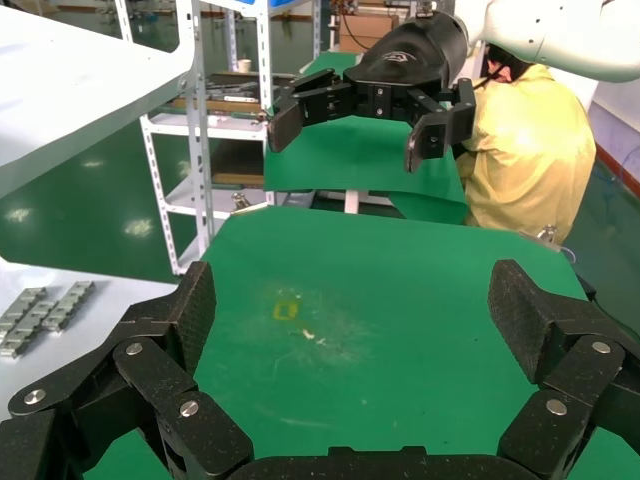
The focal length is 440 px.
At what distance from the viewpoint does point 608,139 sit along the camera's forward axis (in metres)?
3.712

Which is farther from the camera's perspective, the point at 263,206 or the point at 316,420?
the point at 263,206

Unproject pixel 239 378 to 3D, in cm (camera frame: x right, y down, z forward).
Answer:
(-9.5, 16.3, 51.0)

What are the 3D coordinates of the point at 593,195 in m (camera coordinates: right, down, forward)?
(2.060, -0.335, 3.259)

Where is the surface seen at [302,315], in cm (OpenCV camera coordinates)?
(-2.4, 10.6, 60.8)

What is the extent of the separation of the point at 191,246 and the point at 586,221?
2.550 meters

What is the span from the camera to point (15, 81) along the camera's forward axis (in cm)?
48.8

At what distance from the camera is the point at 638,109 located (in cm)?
339.5

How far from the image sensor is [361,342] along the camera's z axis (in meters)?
0.567

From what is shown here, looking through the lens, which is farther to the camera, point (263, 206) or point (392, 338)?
point (263, 206)

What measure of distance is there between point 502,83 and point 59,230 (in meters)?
2.348

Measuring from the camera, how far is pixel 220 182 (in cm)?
210.1

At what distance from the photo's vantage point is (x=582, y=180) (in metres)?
1.567

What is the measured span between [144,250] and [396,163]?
144.5cm

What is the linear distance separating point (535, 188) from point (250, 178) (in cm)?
122.4

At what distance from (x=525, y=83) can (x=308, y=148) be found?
0.820m

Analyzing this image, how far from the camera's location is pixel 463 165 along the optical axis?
1.684 m

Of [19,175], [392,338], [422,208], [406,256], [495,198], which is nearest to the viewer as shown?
[19,175]

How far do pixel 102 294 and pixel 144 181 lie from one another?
234.3cm

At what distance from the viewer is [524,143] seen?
1.477m

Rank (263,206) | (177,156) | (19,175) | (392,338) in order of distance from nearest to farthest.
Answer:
(19,175)
(392,338)
(263,206)
(177,156)

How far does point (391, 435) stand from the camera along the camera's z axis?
0.454 m

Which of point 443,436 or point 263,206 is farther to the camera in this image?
point 263,206
